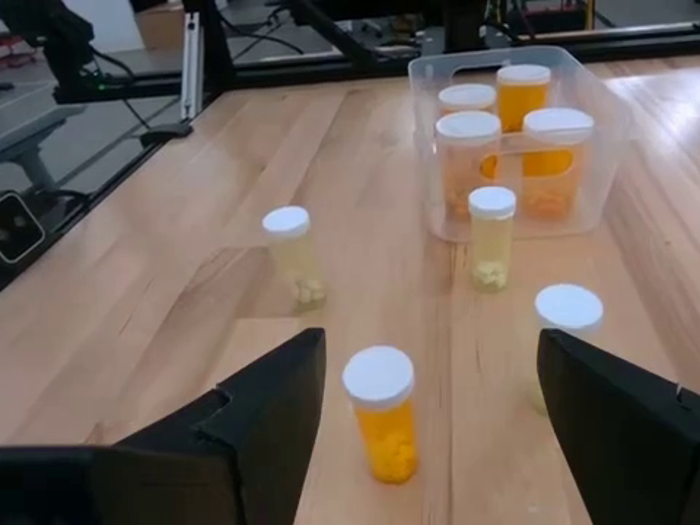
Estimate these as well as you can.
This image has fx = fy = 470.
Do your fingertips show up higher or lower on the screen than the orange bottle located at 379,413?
higher

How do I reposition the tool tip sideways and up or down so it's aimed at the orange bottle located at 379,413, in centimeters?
1.5 centimetres left / 4.9 centimetres down

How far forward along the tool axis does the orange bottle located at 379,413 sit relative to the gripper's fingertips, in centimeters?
3.7 centimetres

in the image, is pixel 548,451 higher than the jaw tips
no

